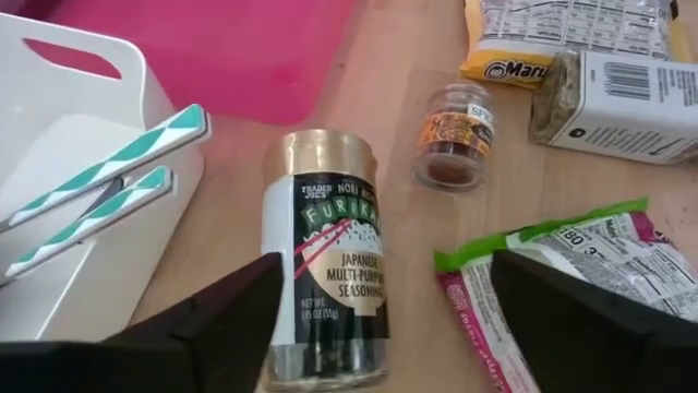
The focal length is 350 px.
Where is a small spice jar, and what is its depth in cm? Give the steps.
Pixel: (456, 135)
Endpoints: (444, 190), (469, 81)
Span in pixels = sqrt((469 - 444)^2 + (190 - 81)^2) = 112 px
True span: about 6.3 cm
Distance from the camera = focal length * true span / span in pixels = 350 * 6.3 / 112 = 19.7 cm
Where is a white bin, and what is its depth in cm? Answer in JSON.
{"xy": [76, 112], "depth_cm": 24.4}
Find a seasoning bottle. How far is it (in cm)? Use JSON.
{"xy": [321, 219], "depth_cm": 14.9}
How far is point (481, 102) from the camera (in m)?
0.192
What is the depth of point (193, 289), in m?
0.200
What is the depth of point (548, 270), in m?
0.088
